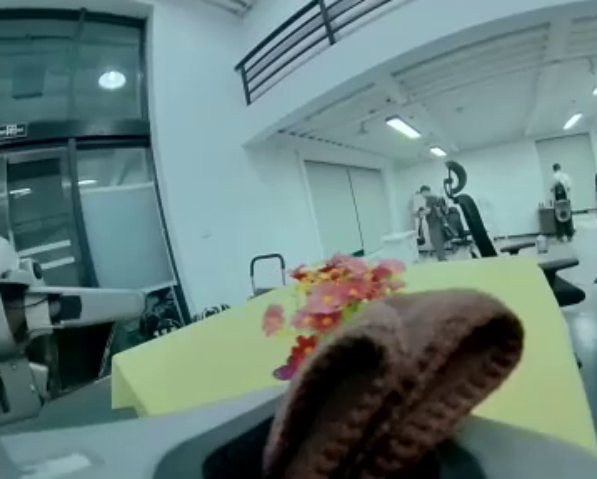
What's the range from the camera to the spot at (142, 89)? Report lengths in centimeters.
286.3 centimeters

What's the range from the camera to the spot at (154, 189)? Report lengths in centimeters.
290.0 centimeters

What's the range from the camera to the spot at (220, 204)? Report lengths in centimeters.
317.7 centimeters

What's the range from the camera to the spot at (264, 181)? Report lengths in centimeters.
370.1 centimeters

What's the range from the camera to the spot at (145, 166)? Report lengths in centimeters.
288.1 centimeters

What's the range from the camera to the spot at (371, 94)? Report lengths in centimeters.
304.5 centimeters

